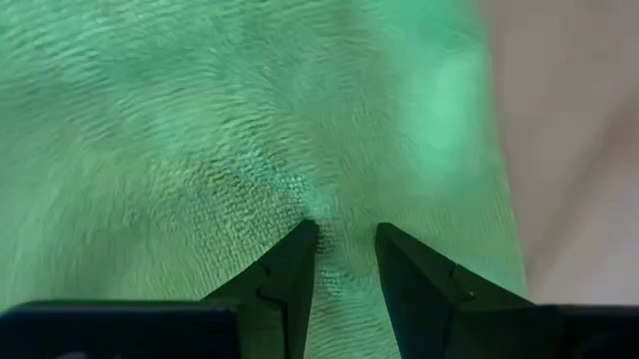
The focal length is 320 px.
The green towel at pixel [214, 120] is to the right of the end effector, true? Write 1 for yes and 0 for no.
0
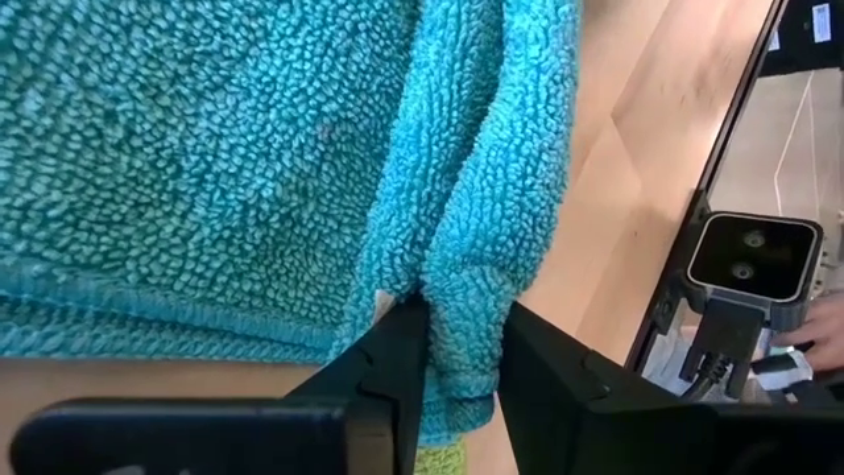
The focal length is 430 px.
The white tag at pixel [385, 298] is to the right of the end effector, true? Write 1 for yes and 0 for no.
0
